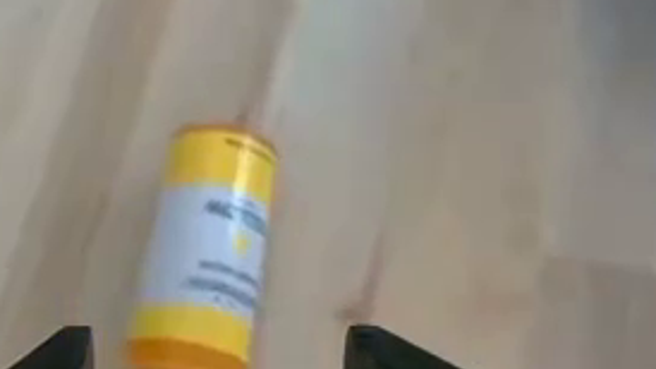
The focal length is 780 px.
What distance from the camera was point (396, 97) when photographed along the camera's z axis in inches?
10.83

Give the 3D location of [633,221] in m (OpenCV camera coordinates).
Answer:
(0.088, 0.012, 0.256)

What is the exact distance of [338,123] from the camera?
0.887ft

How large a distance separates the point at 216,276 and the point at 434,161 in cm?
8.9

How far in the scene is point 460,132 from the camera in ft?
0.882

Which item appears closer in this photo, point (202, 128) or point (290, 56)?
point (202, 128)

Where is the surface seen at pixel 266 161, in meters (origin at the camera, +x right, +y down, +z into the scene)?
(-0.019, -0.007, 0.233)

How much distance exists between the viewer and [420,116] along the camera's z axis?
0.891 ft

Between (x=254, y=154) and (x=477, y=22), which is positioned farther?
(x=477, y=22)

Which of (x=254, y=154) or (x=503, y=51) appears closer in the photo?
(x=254, y=154)

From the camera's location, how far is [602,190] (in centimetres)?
26.0

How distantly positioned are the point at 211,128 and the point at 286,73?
0.059 meters

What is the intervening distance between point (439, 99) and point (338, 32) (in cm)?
4.3

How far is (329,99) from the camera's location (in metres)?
0.274

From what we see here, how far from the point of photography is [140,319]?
0.674 feet

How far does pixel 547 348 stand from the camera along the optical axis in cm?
23.7

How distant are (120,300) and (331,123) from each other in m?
0.092

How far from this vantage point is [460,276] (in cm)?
24.6

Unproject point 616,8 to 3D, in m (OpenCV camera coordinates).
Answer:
(0.094, -0.058, 0.292)

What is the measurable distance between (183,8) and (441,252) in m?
0.130

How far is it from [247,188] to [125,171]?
5.9 cm
